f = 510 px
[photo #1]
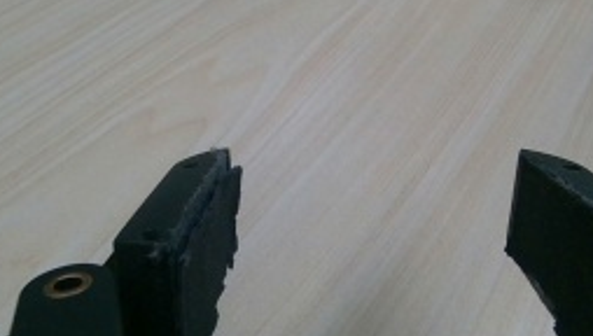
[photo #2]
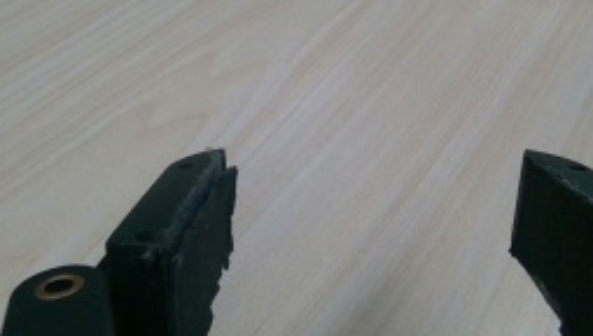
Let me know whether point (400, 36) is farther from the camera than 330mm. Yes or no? No
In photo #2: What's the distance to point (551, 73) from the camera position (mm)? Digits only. 236
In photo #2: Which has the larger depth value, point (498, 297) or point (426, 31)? point (426, 31)
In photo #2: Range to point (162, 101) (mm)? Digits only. 217
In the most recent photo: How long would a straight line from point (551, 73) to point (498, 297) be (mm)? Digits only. 124
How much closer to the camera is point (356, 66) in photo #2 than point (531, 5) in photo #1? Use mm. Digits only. 42
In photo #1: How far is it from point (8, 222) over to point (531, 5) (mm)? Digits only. 275
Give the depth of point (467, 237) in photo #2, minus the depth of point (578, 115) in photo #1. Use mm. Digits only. -44
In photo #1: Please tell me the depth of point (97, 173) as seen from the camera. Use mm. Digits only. 200
